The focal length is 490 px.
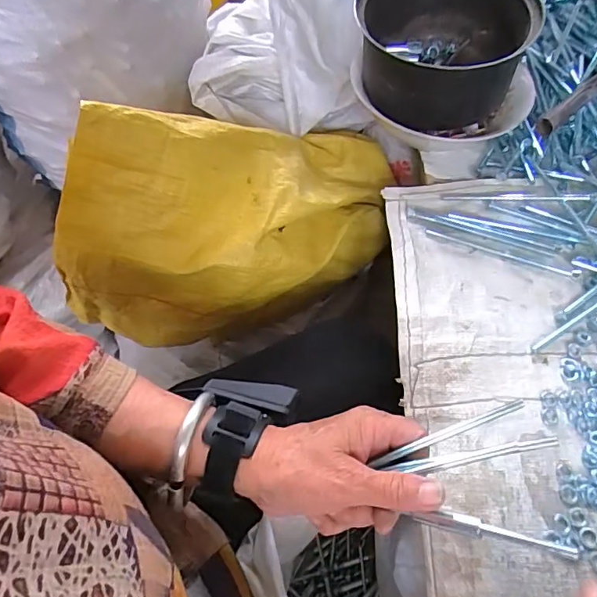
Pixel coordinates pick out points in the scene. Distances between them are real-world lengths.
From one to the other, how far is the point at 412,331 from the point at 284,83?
1.138 ft

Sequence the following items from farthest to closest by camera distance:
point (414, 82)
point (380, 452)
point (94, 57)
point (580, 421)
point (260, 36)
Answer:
point (260, 36) → point (94, 57) → point (414, 82) → point (580, 421) → point (380, 452)

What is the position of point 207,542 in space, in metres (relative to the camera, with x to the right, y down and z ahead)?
(-0.067, 0.182, 0.375)

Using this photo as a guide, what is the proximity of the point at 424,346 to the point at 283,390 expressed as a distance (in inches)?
4.78

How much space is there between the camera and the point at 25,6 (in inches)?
17.78

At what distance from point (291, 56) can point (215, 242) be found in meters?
0.235

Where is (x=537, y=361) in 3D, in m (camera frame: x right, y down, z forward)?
(0.203, 0.053, 0.400)

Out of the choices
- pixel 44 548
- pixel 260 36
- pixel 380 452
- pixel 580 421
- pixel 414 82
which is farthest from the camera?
pixel 260 36

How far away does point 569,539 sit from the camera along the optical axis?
341 millimetres

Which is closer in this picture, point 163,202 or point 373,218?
point 163,202

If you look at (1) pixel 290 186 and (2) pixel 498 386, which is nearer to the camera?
(2) pixel 498 386

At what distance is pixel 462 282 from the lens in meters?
0.428

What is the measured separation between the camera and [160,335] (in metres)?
0.557

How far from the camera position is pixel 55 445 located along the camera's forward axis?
0.260m

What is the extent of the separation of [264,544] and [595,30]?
2.442 feet

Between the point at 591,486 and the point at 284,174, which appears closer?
the point at 591,486

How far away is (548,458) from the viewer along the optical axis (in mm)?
367

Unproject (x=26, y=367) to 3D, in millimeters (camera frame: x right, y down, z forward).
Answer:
(-163, 41, 307)

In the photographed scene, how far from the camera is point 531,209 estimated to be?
0.471 m

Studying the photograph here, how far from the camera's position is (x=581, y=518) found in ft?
1.139

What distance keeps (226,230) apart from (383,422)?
0.247 m

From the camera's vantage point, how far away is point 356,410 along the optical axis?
0.331 metres

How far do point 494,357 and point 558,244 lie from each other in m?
0.151
